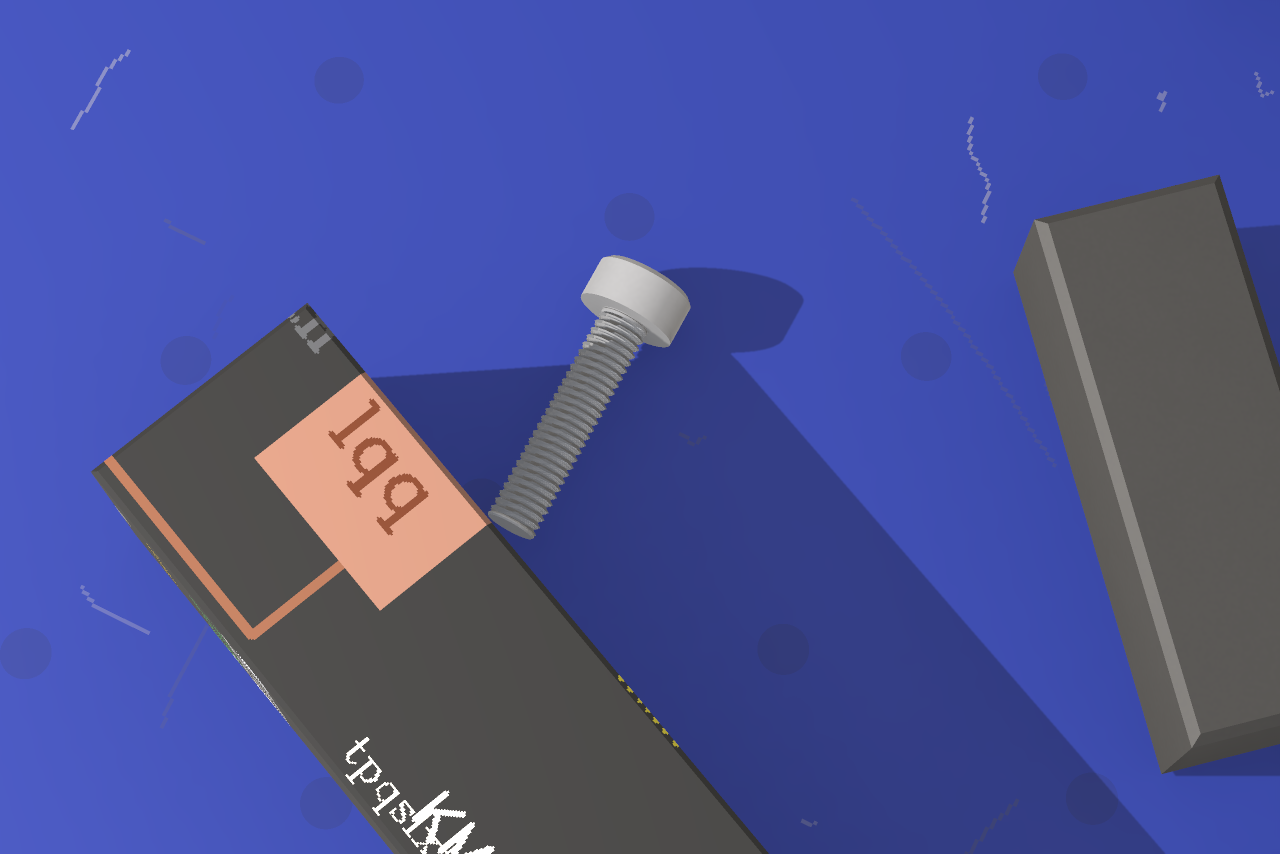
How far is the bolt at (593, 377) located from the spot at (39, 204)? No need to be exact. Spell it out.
Four inches.
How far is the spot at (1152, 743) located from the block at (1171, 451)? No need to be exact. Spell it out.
Two inches.
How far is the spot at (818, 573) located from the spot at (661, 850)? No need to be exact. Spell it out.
Three inches.
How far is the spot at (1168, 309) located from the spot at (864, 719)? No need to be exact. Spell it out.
Three inches.
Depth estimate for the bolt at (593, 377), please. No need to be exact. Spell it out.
Nineteen inches.
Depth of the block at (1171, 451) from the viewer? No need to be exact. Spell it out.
Eighteen inches.
